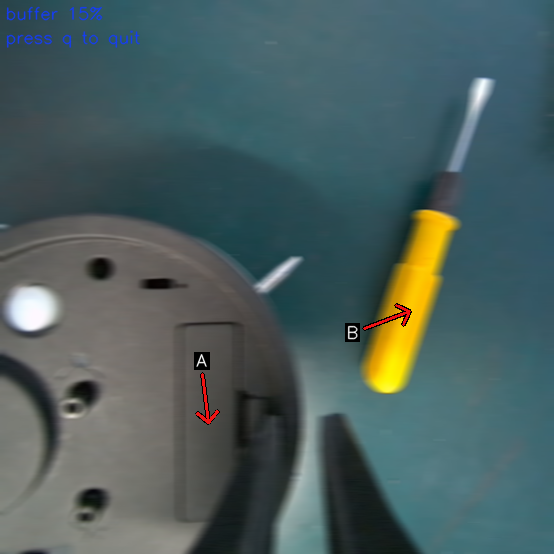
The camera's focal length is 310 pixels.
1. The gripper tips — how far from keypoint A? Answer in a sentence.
I estimate 2.7 centimeters.
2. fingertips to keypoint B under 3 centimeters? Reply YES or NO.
NO
